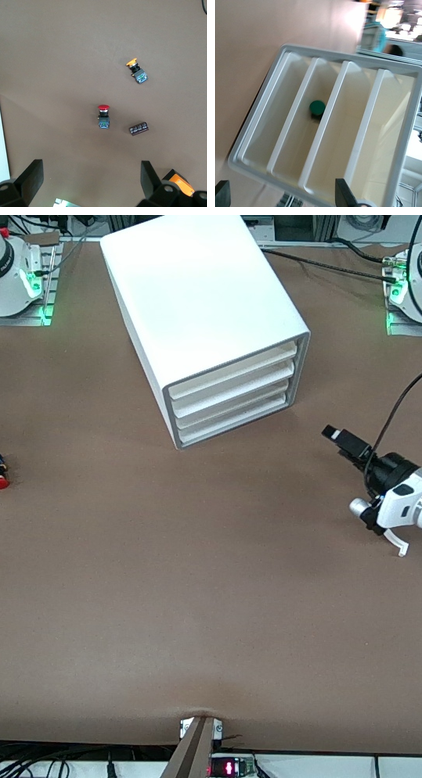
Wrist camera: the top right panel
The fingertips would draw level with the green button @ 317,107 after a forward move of 289 millimetres.
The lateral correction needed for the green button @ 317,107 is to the right.
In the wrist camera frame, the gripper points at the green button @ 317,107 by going up.
